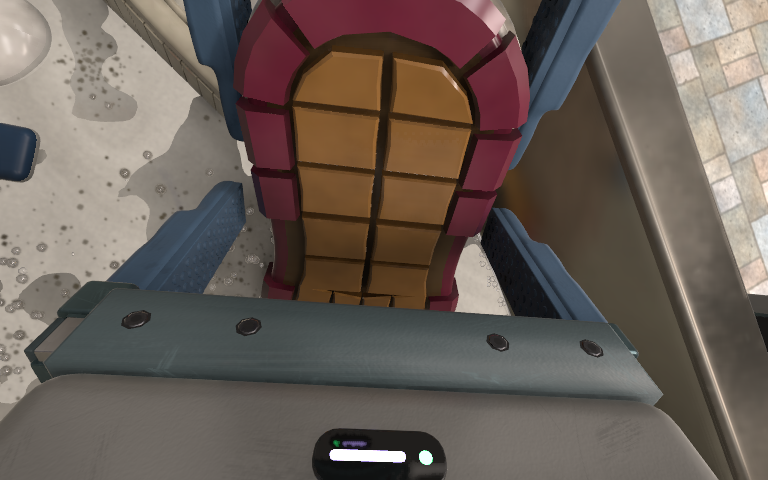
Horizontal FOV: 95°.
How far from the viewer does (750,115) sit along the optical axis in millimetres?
1332

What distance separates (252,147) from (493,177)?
0.087m

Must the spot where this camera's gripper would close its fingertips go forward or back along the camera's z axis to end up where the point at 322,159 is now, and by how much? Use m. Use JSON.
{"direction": "back", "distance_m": 0.038}

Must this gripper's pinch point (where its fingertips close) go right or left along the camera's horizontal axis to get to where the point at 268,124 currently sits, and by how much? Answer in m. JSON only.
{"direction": "left", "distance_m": 0.031}

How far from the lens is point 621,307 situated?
20.8cm

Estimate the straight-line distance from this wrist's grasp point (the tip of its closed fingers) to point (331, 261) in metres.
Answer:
0.029

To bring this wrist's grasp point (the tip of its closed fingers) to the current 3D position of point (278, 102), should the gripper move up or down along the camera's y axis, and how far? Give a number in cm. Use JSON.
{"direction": "up", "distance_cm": 3.1}

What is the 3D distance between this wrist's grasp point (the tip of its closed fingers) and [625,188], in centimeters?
12.9

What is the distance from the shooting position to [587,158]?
0.190 meters

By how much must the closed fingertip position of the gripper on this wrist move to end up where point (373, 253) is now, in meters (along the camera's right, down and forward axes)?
(0.002, 0.018, 0.001)

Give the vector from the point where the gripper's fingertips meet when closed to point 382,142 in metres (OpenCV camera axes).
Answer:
(0.007, -0.023, -0.038)

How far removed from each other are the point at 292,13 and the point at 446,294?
0.148m

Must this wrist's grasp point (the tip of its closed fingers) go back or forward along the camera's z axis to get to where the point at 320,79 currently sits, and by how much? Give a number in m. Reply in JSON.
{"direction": "back", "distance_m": 0.059}

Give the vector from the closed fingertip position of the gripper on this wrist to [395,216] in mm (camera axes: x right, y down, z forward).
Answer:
(12, 2, -18)

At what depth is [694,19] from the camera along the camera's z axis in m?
1.285

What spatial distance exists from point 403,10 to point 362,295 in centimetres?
13.9

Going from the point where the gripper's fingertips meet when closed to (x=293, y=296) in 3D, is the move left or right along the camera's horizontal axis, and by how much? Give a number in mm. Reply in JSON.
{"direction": "left", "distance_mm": 43}

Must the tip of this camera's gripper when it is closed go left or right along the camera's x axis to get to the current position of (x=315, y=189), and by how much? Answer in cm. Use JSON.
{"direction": "left", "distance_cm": 1.9}

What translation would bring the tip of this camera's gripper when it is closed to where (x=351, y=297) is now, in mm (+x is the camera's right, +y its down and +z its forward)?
(-10, 43, 28)

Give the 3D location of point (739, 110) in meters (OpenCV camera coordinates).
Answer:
(1.327, -0.483, 1.320)
